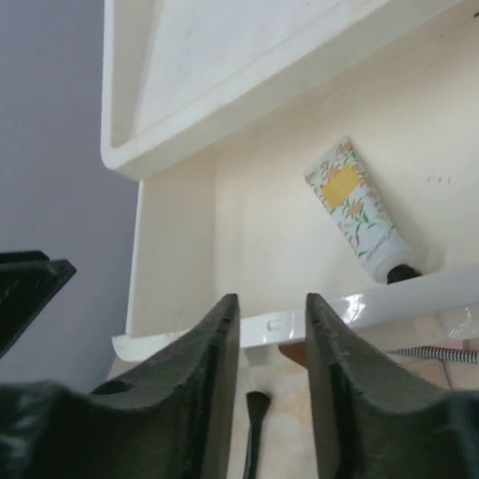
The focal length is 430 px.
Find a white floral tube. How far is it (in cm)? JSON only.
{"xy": [338, 179], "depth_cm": 25.9}
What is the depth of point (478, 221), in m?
0.209
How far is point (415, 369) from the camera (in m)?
0.369
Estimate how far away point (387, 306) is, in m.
0.161
